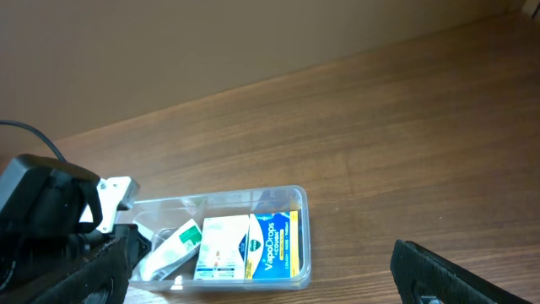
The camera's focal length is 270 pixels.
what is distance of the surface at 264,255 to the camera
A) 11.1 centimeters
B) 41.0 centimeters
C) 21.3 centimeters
B
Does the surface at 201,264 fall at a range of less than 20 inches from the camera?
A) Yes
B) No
A
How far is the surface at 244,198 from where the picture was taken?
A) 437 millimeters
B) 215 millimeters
A
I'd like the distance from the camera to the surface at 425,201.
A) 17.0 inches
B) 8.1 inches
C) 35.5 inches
A
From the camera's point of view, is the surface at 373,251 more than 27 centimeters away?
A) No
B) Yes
B
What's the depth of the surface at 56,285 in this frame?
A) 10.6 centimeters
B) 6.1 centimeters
B
